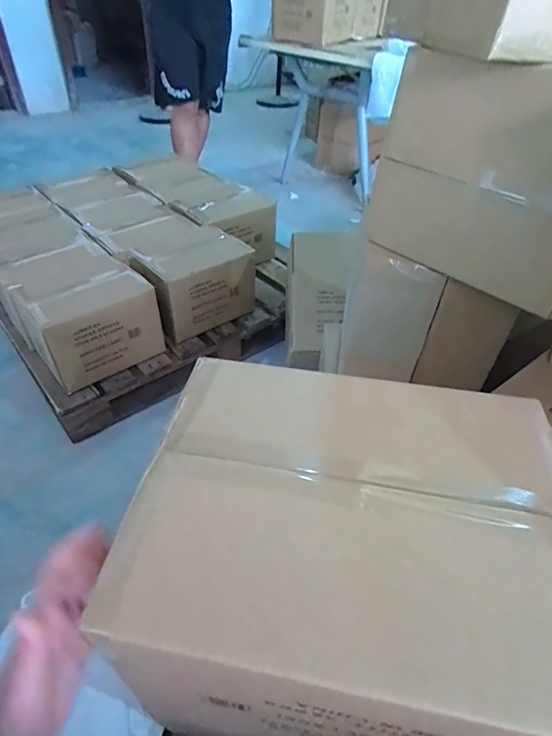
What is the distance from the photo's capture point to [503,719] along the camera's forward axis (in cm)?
22.4

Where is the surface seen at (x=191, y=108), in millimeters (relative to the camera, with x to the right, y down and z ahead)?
(-425, -1290, 2223)

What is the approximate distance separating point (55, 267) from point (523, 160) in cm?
126.4

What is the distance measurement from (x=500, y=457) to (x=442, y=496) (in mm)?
63

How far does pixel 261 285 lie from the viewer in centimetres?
155.5

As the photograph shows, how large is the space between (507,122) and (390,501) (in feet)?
1.58

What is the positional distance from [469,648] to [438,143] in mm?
579

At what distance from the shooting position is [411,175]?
642 millimetres

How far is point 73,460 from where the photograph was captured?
1.16m

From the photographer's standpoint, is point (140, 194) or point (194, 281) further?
point (140, 194)

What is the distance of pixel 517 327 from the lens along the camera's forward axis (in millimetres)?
891

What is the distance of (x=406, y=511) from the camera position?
300 millimetres

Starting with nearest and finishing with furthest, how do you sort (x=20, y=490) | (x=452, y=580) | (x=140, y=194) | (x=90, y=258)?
(x=452, y=580)
(x=20, y=490)
(x=90, y=258)
(x=140, y=194)

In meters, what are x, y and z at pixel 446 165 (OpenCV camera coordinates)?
(0.224, -0.266, 0.600)

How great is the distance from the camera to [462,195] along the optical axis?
608 mm

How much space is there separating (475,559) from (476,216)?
1.582 ft

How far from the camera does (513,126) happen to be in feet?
1.75

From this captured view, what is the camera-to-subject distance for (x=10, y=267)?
1.28m

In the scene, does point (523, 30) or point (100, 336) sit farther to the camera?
point (100, 336)

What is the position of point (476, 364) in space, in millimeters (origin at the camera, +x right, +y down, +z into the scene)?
(332, -5, 744)

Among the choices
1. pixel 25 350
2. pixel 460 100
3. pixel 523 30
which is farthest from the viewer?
pixel 25 350

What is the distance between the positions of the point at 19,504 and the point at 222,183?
4.521 ft

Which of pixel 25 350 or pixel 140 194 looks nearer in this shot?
pixel 25 350
